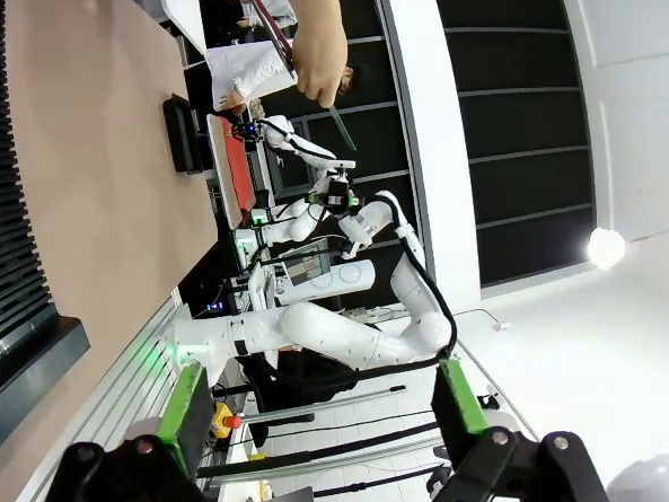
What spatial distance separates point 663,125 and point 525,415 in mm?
3597

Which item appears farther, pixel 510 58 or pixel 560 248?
pixel 560 248

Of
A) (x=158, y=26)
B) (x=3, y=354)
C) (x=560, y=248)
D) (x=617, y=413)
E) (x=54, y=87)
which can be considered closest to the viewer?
(x=3, y=354)

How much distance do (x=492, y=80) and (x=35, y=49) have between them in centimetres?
528.2

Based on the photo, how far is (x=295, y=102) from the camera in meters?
4.57

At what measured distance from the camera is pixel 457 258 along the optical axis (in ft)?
16.61

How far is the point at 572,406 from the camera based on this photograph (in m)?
3.05

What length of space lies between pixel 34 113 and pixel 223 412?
941mm

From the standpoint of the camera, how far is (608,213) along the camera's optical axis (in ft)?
16.28

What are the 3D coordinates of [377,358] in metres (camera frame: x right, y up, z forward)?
(0.103, -0.256, 0.954)

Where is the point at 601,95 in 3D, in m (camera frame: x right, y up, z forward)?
(3.610, 2.103, 4.403)

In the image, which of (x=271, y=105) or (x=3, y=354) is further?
(x=271, y=105)

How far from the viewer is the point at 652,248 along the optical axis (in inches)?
165.29

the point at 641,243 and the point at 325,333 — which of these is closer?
the point at 325,333

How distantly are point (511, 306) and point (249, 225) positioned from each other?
155.47 inches

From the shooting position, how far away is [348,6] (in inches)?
167.93

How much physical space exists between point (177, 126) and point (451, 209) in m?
4.44

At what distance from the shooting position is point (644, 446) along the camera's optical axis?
231.6 centimetres

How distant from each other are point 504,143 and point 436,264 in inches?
71.95

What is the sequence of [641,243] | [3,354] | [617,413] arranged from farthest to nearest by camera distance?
[641,243] > [617,413] > [3,354]

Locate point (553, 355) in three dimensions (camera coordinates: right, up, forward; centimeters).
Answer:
(232.8, -110.3, 381.8)

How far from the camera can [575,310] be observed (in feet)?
14.73

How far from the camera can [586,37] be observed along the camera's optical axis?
425.0 centimetres
